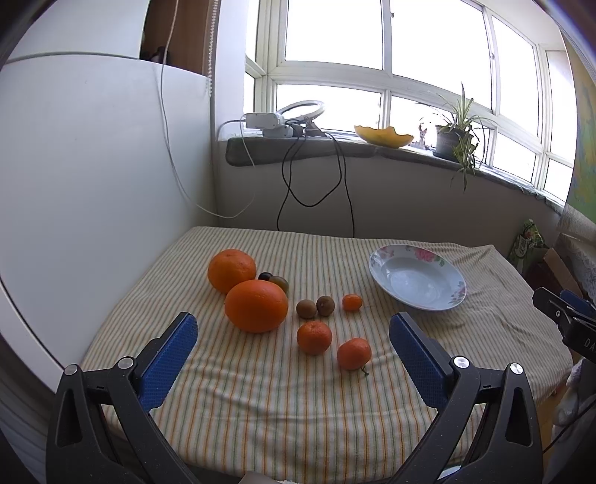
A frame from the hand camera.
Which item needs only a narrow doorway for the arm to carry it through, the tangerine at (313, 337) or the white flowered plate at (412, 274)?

The tangerine.

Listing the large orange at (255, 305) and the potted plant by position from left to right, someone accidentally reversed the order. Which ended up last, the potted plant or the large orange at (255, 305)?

The large orange.

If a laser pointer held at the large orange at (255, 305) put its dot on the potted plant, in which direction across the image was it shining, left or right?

Right.

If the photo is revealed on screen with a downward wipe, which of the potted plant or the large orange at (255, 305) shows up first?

The potted plant.

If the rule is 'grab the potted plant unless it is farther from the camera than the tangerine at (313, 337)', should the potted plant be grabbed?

No.

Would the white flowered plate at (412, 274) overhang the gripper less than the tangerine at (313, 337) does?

No.

